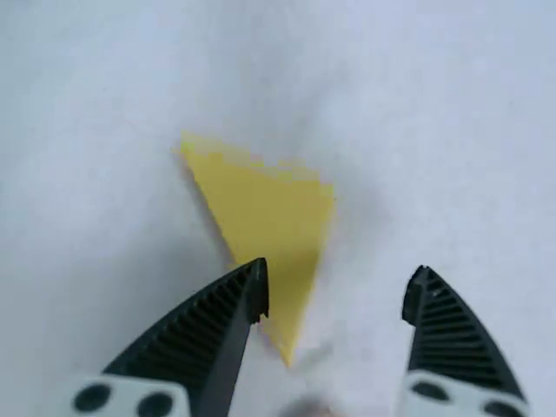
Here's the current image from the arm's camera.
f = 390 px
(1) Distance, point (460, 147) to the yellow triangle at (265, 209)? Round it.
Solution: 3 inches
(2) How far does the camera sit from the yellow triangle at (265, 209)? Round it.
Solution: 6 inches
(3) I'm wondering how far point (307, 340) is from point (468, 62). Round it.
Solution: 5 inches
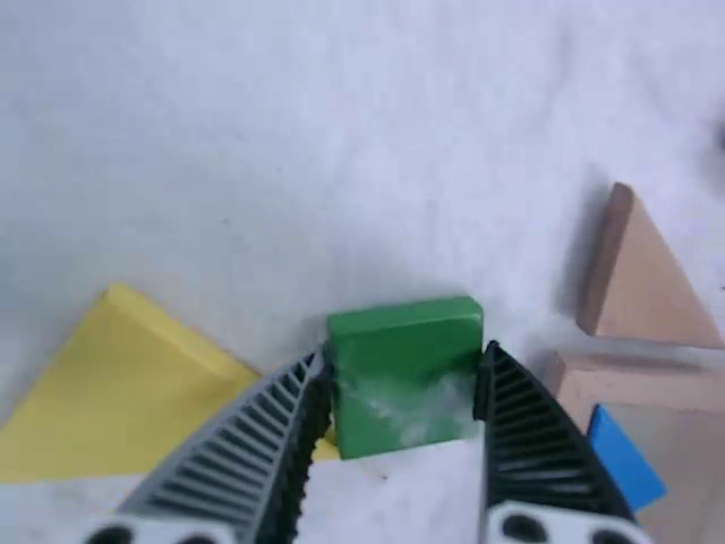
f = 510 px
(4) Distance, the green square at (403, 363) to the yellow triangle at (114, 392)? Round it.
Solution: 3 inches
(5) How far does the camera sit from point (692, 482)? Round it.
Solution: 5 inches
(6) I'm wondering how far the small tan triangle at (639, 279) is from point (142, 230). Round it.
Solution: 4 inches
